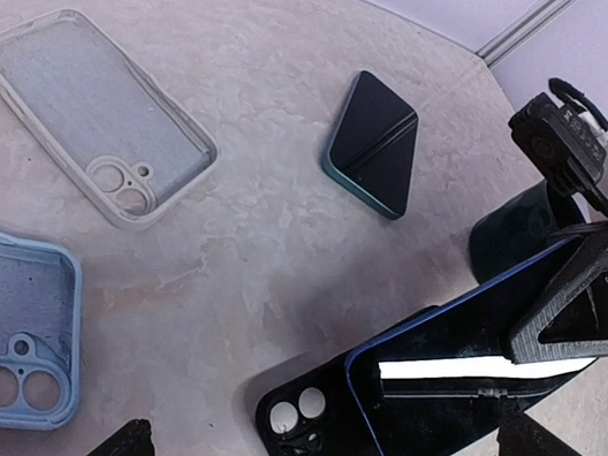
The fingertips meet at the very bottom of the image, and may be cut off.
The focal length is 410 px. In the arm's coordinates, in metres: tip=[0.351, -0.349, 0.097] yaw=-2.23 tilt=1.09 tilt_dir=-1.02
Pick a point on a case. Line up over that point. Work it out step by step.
Case: at (129, 146)
Spot straight below the gripper: (212, 446)
Error right in the picture ≈ -0.064 m
Error up in the picture ≈ 0.139 m
Picture right, in the arm's axes = (cos(yaw), sin(yaw)) = (cos(-2.23), sin(-2.23)) = (-0.612, -0.790)
Picture up, in the arm's axes = (-sin(yaw), cos(yaw)) = (0.790, -0.612)
Move = error right · picture right + error up · picture up = -0.064 · (-0.612, -0.790) + 0.139 · (0.790, -0.612) = (0.149, -0.035) m
Goal = tip + move = (0.351, -0.349) + (0.149, -0.035) = (0.500, -0.384) m
Distance to move = √(0.149² + (-0.035)²) = 0.153 m
Lined up already (within 0.02 m)? 0.153 ≥ 0.02, so no
